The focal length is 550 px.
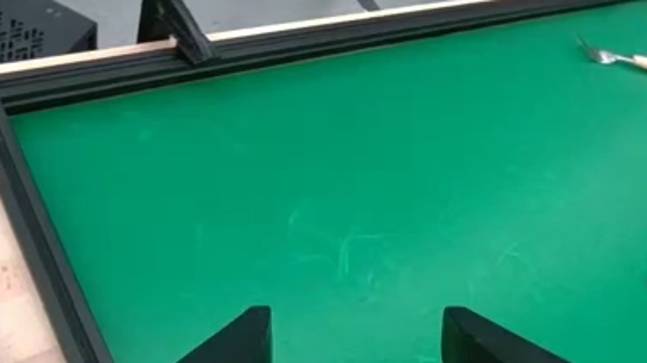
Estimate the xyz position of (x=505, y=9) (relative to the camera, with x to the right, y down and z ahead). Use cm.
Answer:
(20.0, -18.9, 63.3)

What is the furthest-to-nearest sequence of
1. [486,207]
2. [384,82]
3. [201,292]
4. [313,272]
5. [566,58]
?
[566,58] > [384,82] > [486,207] > [313,272] > [201,292]

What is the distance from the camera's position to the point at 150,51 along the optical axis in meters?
0.418

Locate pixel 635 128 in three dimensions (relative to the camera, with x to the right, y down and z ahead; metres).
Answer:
(0.336, -0.056, 0.606)

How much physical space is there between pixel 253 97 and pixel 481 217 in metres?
0.209

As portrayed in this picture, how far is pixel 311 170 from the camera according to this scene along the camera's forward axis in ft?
1.384

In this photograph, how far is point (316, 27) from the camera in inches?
19.63

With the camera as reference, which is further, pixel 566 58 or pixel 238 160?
pixel 566 58

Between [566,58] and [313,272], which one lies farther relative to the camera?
[566,58]

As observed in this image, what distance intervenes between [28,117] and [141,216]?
103mm

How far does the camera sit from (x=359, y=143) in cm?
45.4

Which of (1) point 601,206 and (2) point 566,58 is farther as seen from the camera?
(2) point 566,58

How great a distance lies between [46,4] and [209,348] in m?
0.843

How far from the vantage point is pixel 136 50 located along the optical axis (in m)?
0.416

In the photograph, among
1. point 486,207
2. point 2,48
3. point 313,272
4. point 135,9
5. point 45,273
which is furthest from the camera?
point 135,9

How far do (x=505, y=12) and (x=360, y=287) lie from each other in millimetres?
401

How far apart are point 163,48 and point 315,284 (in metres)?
0.212

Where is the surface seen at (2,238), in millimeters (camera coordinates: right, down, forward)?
(-188, 33, 313)

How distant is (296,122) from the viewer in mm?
444

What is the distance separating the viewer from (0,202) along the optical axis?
325mm

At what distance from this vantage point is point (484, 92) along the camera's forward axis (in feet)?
1.800

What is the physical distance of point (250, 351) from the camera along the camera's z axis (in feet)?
0.265

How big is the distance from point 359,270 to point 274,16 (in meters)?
1.557
